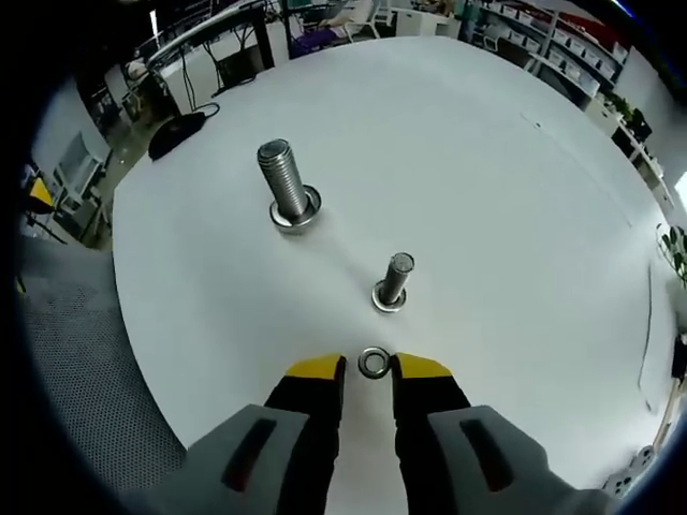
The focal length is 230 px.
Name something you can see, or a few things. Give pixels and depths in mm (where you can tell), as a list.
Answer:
- larger threaded bolt [286,185]: 119 mm
- small metal washer [373,363]: 121 mm
- small threaded stud [393,281]: 93 mm
- black computer mouse [180,131]

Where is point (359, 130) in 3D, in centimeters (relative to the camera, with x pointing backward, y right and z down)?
(-20.5, 0.0, -12.9)

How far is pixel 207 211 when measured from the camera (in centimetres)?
16.9

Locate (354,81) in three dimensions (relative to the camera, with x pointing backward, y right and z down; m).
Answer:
(-0.264, -0.007, -0.263)

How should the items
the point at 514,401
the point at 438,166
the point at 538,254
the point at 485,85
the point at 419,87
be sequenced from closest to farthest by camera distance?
the point at 514,401 < the point at 538,254 < the point at 438,166 < the point at 419,87 < the point at 485,85

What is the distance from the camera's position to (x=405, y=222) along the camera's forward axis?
15.9 centimetres

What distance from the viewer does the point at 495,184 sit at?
0.578ft

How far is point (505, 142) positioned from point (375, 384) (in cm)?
28.5

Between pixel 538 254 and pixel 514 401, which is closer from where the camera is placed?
pixel 514 401

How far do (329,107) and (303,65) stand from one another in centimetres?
22.2

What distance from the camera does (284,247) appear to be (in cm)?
15.3

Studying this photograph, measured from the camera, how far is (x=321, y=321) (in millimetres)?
132

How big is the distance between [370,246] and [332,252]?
0.026m

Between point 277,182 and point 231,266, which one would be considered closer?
point 277,182

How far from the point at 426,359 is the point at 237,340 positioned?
4.54 inches

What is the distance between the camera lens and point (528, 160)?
0.641 ft

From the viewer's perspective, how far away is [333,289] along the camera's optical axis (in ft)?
0.460

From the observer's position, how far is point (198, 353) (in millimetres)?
120
